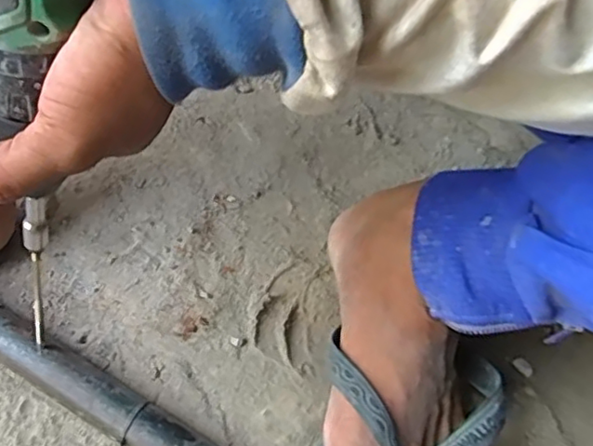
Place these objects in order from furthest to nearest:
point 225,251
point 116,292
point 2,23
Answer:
point 225,251 > point 116,292 > point 2,23

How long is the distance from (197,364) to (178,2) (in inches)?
10.43

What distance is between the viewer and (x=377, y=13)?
0.672ft

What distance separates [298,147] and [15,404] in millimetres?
312

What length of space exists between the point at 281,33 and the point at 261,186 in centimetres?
30.9

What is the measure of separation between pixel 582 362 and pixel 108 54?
0.413 m

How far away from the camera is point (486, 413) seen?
36.7 cm

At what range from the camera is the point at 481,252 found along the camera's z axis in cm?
34.4

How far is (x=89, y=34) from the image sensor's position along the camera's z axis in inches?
7.81

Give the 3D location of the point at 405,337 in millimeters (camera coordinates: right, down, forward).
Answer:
(59, 65, 361)

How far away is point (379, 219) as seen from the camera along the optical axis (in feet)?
1.339

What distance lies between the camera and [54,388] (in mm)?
352

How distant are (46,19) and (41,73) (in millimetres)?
23

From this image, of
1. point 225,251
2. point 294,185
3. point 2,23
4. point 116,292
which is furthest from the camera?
point 294,185

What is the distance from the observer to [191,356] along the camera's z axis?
0.402 metres

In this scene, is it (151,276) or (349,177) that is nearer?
(151,276)

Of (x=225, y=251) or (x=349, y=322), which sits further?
(x=225, y=251)

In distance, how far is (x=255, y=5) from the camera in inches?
7.81

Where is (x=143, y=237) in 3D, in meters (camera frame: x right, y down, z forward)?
(-0.119, 0.012, 0.454)

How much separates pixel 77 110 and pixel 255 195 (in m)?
0.301

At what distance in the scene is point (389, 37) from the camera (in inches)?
8.27

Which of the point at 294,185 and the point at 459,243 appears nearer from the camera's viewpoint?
the point at 459,243

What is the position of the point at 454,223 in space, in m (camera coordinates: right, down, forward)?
(0.083, 0.000, 0.358)
